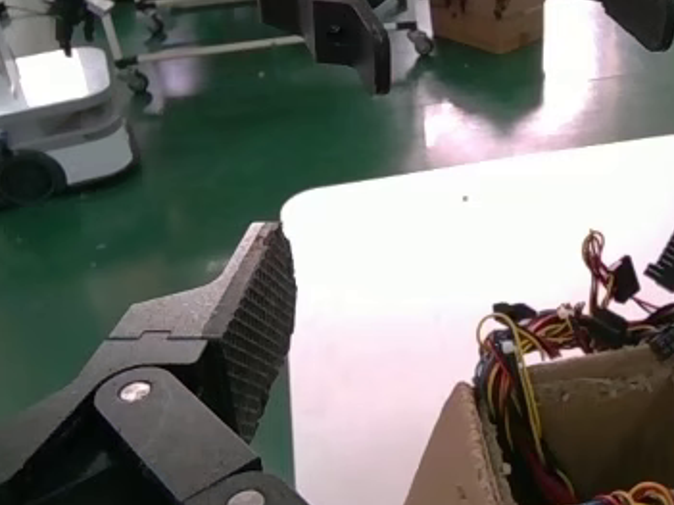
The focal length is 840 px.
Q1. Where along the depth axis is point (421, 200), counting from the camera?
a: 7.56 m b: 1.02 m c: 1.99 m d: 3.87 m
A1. b: 1.02 m

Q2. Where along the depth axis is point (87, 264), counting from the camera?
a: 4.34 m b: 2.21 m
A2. b: 2.21 m

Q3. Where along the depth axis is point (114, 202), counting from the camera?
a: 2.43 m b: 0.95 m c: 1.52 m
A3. a: 2.43 m

